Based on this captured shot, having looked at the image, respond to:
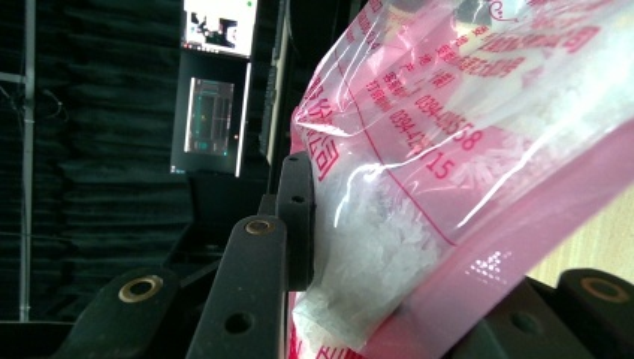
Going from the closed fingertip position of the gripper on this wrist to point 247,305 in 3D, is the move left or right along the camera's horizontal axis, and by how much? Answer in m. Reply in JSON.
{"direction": "left", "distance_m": 0.021}

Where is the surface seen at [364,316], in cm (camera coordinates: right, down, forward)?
(1.1, 3.1, 7.3)

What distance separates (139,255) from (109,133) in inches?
32.06

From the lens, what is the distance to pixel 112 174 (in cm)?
207.2

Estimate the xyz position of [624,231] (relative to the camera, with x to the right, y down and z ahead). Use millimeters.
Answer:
(171, 28, 179)

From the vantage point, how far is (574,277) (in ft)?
0.201

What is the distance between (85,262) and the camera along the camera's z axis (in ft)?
6.994

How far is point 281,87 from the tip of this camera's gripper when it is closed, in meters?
1.188

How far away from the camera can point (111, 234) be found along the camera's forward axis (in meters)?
2.124

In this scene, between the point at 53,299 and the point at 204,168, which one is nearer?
the point at 204,168

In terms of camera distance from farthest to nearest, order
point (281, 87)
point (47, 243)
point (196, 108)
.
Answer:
point (47, 243)
point (196, 108)
point (281, 87)

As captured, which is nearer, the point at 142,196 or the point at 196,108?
the point at 196,108

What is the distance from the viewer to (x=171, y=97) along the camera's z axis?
6.724 ft

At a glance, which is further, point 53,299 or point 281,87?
point 53,299

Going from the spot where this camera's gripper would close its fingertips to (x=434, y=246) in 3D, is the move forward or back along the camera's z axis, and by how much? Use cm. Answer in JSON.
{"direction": "back", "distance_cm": 4.9}

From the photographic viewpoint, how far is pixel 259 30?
182.2 centimetres

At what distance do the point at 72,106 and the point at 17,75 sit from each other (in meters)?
0.320

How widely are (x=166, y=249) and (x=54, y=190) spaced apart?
0.774 m

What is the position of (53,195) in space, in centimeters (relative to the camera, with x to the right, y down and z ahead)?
(-167.3, 9.7, 203.9)

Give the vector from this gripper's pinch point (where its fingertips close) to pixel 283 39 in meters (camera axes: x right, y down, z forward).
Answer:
(-0.153, -0.598, 1.264)

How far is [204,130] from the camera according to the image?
5.725 ft

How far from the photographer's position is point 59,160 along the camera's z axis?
201.4 cm

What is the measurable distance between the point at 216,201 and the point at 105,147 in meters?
0.823

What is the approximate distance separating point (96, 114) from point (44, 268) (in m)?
1.076

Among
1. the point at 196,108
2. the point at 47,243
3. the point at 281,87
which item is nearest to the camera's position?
the point at 281,87

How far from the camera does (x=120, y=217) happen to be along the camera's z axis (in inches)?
83.41

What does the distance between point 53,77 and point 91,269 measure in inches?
48.78
